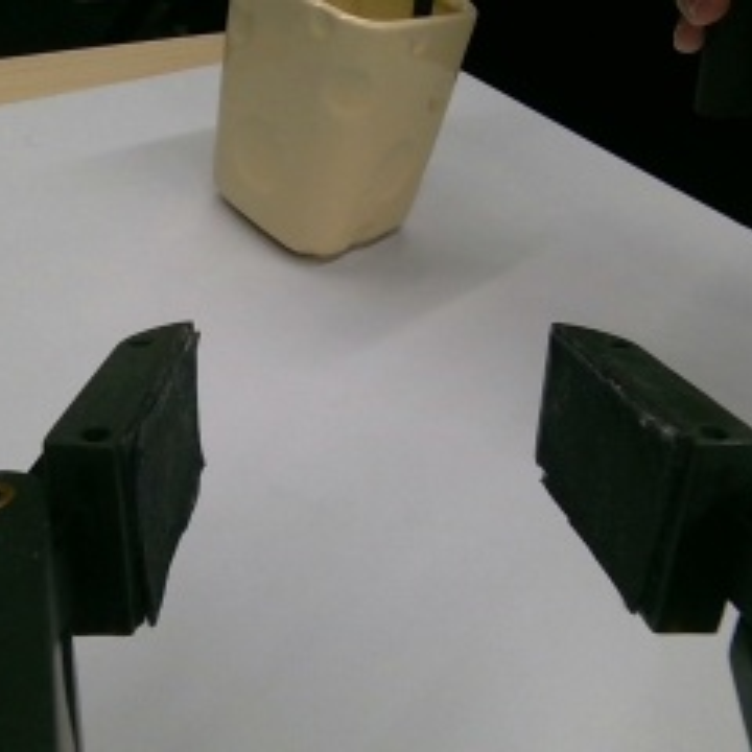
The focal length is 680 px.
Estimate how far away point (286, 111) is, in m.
0.274
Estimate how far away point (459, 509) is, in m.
0.236
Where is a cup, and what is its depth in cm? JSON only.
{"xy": [336, 117], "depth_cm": 26.3}
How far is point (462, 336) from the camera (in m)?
0.303
